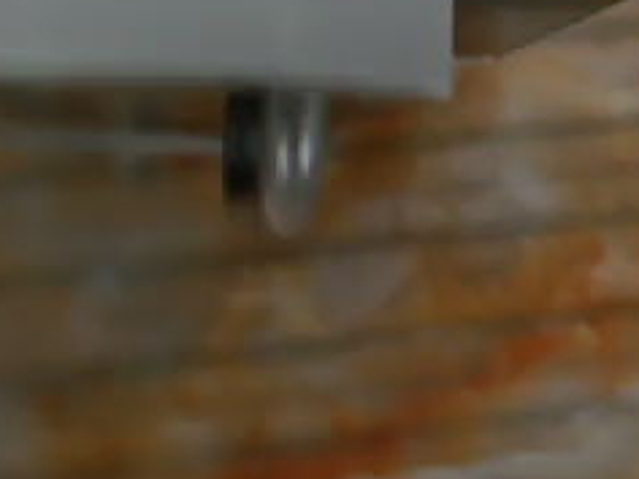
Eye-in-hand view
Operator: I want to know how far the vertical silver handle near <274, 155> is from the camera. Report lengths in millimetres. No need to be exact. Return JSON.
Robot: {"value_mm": 282}
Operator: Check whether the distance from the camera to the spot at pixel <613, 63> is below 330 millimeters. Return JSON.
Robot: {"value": false}
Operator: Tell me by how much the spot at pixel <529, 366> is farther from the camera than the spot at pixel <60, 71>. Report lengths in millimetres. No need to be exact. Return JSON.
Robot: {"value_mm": 291}
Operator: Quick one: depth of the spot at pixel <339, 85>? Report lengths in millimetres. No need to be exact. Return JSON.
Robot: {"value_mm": 239}
